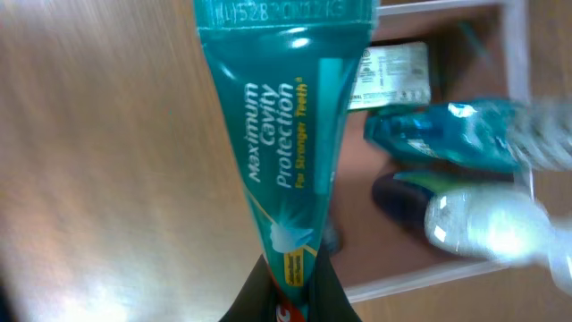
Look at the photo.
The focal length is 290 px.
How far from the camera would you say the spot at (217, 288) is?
28.6 centimetres or so.

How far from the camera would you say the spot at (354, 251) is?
28.1 centimetres or so.

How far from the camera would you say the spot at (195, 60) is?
26.5 centimetres or so.

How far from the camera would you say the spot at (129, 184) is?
26.8 centimetres or so.

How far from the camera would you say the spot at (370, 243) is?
29.1 centimetres or so.

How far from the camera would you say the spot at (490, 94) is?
22.6 centimetres or so.

